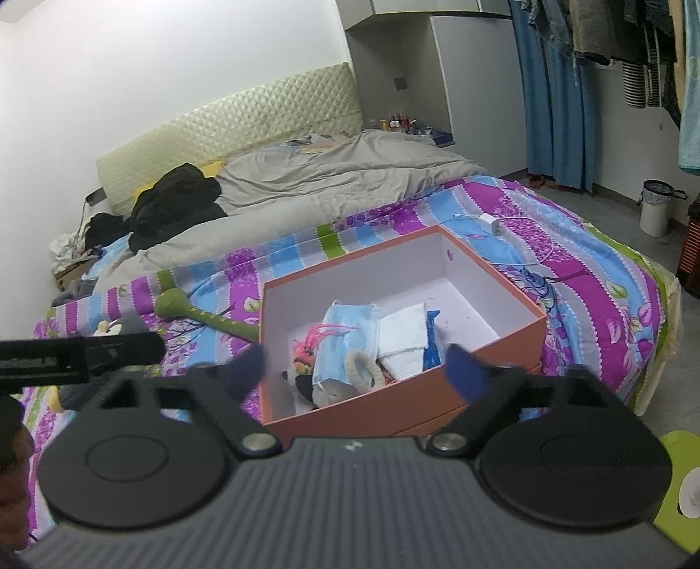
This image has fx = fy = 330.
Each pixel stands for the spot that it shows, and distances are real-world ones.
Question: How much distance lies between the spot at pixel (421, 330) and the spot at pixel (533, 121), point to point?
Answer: Around 2.31 m.

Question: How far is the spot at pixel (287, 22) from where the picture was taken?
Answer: Around 1.67 m.

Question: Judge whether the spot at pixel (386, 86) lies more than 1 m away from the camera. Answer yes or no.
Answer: Yes.

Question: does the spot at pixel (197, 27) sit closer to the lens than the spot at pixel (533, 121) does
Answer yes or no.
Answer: Yes.

